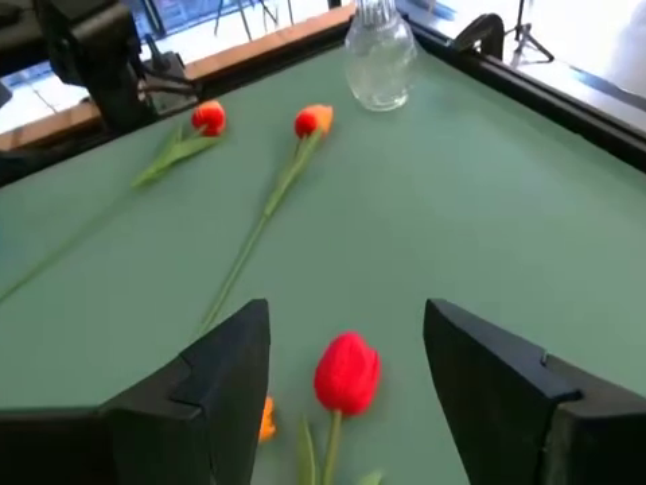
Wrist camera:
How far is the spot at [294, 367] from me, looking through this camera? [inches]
10.8 inches
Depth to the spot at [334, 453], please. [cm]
23.4 centimeters
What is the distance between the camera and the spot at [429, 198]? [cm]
35.9 centimeters
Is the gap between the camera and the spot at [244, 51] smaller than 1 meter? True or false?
true
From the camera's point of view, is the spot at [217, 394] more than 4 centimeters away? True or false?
true
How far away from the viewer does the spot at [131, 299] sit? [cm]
34.1 centimeters
